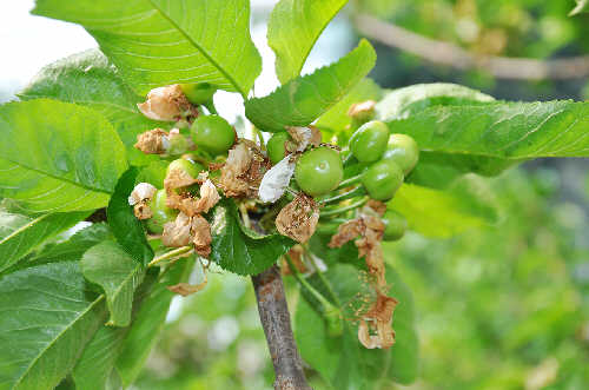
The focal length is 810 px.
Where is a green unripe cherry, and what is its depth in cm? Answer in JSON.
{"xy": [319, 171], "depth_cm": 21.4}
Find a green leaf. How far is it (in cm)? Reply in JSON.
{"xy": [96, 96], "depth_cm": 23.9}
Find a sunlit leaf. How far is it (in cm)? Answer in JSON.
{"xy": [311, 92], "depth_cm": 19.7}
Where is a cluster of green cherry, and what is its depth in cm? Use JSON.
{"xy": [312, 167], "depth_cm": 21.5}
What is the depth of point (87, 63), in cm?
23.9
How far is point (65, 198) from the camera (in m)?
0.219
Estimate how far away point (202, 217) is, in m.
0.215
